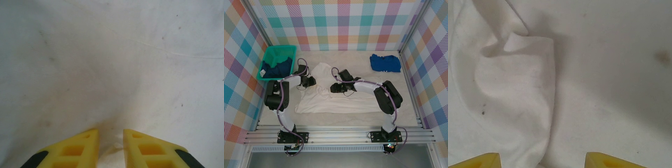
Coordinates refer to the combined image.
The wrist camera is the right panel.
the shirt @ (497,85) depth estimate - 15.9 cm
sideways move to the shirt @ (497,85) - left 2.8 cm
